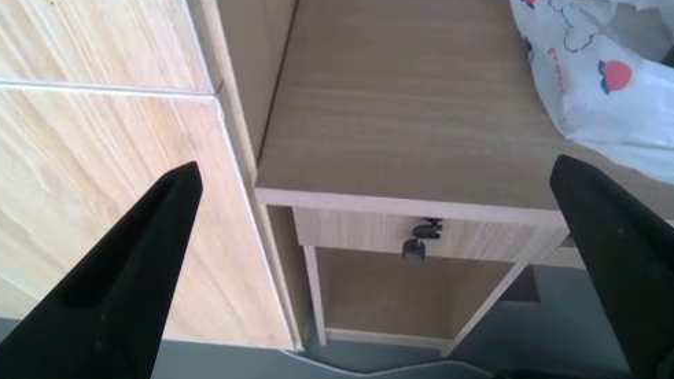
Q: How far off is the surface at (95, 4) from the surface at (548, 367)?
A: 42.0 in
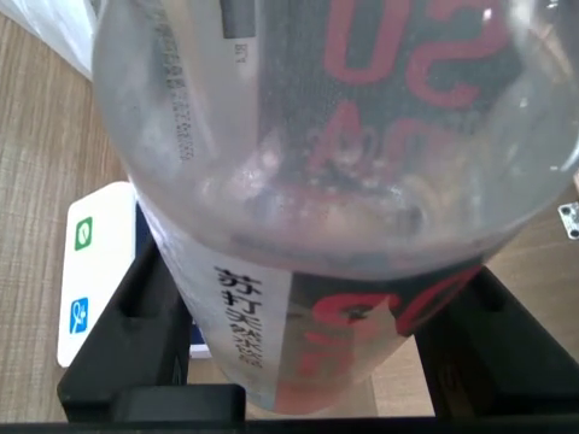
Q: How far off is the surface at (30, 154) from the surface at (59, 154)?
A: 0.7 in
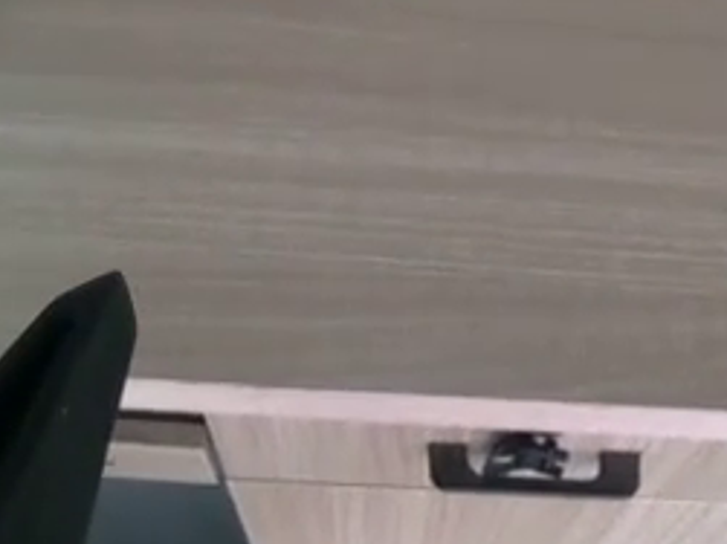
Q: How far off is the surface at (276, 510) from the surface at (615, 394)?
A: 10.5 in
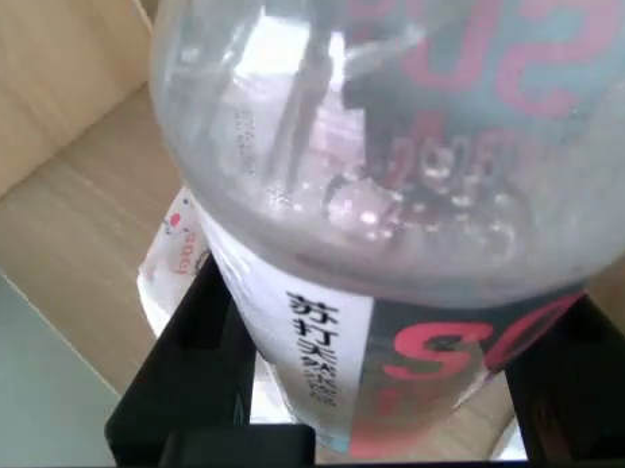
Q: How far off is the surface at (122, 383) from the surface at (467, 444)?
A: 11.0 in
